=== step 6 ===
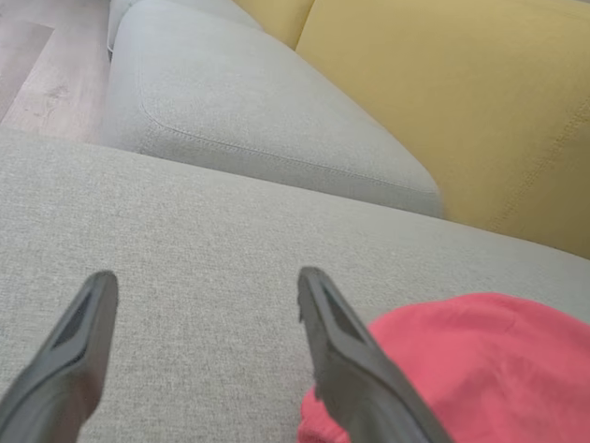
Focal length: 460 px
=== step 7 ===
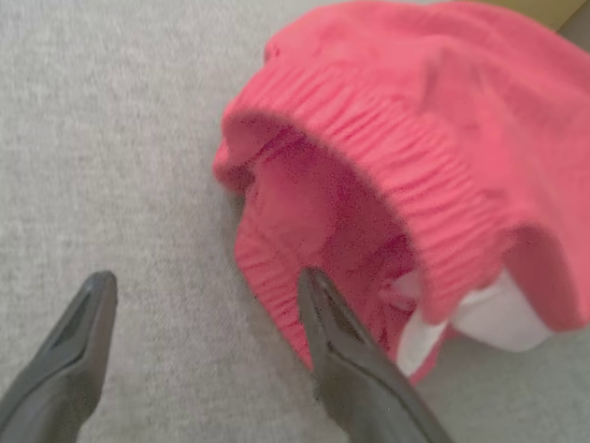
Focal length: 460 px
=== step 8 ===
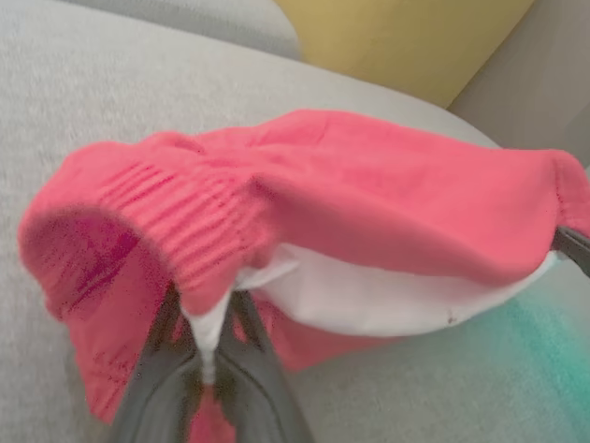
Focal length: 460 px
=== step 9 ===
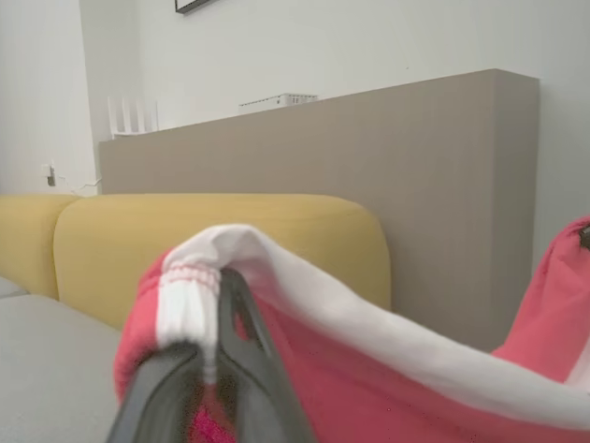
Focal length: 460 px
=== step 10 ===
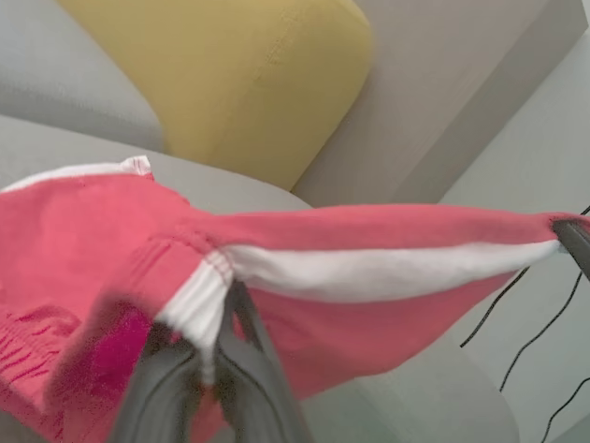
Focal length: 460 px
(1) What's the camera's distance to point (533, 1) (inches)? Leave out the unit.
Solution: 34.0
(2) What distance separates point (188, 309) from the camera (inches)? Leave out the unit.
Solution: 3.0
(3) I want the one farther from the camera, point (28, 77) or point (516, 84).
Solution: point (516, 84)
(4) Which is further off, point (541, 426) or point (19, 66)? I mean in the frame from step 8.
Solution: point (541, 426)
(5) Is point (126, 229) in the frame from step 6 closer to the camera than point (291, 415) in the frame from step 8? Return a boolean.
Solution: False
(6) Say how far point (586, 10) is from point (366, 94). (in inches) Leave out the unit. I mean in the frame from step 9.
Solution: 17.4
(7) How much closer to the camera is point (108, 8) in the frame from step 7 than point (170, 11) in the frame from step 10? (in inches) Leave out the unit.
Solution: 27.7
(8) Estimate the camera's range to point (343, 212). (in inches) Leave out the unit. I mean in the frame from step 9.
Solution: 35.3
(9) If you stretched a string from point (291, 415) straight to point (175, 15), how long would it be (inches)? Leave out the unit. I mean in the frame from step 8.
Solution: 24.3
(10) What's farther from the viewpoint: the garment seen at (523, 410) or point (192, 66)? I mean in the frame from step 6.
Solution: point (192, 66)
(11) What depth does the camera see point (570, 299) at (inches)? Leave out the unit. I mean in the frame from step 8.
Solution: 14.9
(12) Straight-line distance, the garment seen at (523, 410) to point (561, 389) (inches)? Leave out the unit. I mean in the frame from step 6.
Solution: 1.9
